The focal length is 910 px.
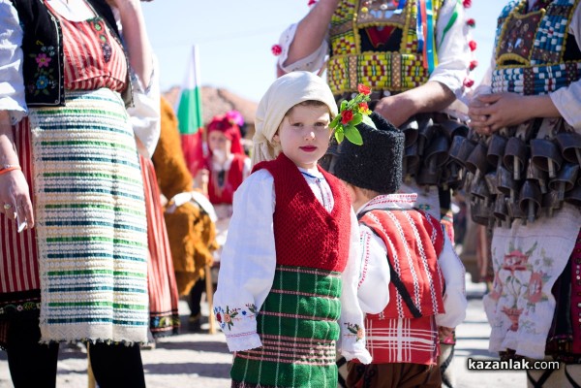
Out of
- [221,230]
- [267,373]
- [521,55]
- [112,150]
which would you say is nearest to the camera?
[267,373]

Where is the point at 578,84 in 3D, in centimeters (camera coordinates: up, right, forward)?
(46, 120, 380)

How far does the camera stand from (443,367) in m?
4.21

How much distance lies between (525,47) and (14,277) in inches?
93.4

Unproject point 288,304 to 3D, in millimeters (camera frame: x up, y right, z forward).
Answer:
(-348, -8, 2875)

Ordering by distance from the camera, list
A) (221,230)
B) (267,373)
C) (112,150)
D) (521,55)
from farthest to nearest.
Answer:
(221,230)
(521,55)
(112,150)
(267,373)

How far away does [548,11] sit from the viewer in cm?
398

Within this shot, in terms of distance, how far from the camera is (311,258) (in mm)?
2906

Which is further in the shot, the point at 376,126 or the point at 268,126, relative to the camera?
the point at 376,126

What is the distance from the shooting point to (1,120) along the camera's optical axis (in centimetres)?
317

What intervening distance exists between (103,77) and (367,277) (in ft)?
4.11

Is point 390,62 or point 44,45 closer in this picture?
point 44,45

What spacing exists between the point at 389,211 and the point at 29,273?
4.73 feet

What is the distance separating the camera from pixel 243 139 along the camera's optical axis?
12539mm

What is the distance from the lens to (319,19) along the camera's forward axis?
14.4 feet

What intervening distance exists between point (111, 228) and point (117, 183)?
6.8 inches

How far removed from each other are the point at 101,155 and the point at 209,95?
25.1m

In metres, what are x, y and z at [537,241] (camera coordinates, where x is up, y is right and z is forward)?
(-0.20, 1.08, 3.95)

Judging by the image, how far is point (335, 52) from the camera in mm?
4473

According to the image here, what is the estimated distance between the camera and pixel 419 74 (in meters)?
4.35

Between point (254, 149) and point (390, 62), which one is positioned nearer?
point (254, 149)

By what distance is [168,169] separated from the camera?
816 centimetres

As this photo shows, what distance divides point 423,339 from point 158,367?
10.8 feet
